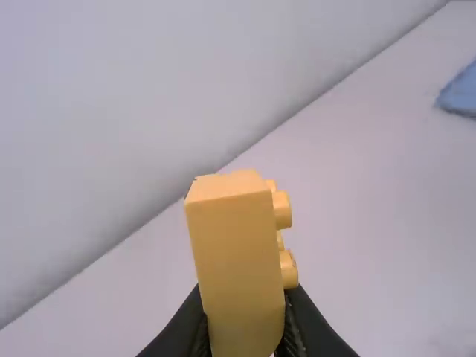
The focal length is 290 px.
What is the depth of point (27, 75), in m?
0.300
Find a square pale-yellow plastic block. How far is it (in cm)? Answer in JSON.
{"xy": [228, 207], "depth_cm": 6.7}
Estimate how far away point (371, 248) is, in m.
0.322
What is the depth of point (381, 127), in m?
0.457
